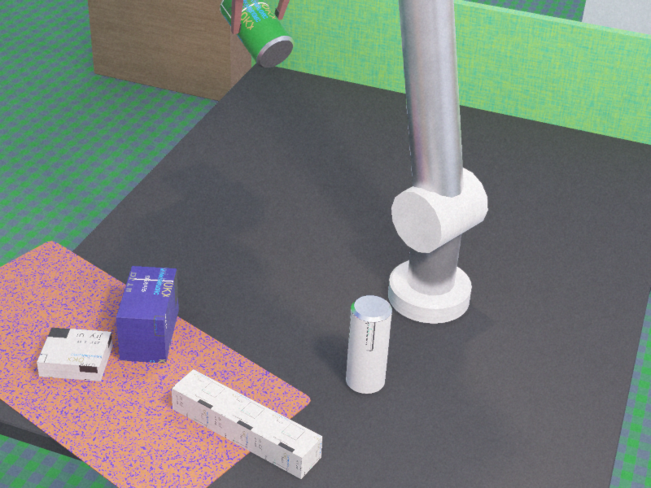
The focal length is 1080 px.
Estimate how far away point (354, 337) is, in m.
1.405
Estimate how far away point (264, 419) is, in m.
1.354
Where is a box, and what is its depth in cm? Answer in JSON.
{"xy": [75, 354], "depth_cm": 145.3}
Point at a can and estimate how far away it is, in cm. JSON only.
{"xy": [261, 32], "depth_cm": 162.8}
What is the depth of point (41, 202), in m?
3.415
